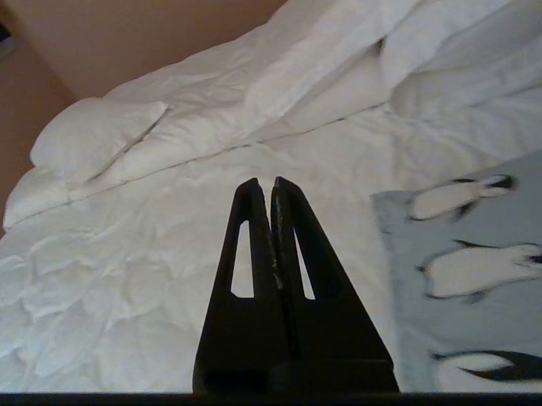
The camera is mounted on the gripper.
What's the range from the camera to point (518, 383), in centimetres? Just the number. 30.6
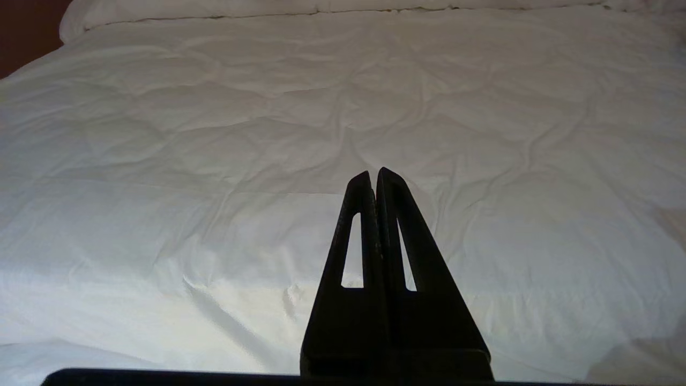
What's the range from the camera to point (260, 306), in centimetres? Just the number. 41.2
